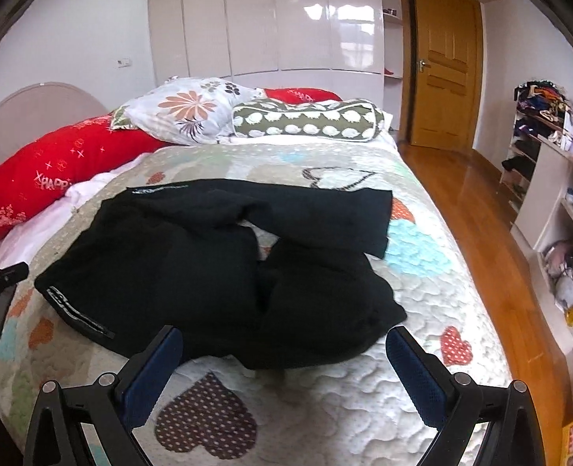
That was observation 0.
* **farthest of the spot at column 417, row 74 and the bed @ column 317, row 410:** the spot at column 417, row 74
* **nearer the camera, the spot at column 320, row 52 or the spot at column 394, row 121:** the spot at column 320, row 52
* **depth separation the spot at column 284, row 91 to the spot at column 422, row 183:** 61 cm
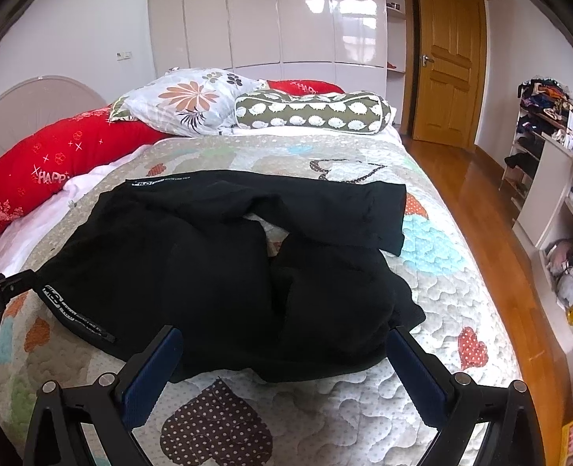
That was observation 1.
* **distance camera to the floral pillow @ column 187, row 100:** 62 cm
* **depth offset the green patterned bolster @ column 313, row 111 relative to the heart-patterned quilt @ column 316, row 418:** 45 cm
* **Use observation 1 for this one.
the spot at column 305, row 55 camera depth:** 162 cm
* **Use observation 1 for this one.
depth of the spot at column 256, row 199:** 25 cm
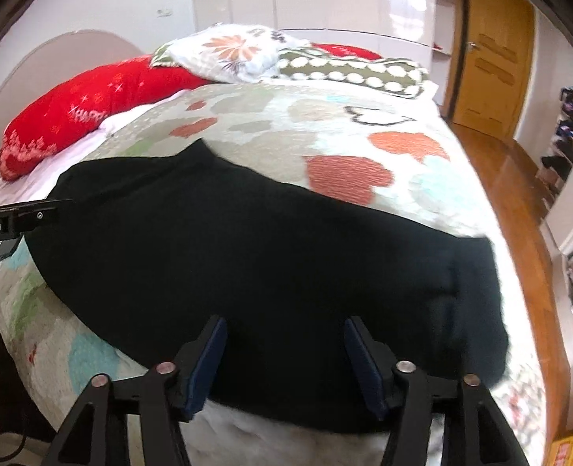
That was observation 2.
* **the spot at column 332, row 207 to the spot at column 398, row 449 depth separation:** 16 cm
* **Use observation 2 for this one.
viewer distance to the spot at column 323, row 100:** 44 cm
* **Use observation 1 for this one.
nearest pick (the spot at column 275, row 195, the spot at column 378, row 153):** the spot at column 275, row 195
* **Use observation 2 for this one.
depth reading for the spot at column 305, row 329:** 13 cm
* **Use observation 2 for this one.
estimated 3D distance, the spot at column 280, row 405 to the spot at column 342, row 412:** 3 cm
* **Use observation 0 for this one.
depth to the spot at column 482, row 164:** 201 cm
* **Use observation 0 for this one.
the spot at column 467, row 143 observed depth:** 217 cm
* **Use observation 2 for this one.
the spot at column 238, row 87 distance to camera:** 55 cm
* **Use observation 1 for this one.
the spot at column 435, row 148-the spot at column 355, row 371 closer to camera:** the spot at column 355, row 371
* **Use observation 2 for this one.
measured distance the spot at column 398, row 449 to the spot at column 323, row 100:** 52 cm
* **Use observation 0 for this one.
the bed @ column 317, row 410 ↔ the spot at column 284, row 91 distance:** 117 cm
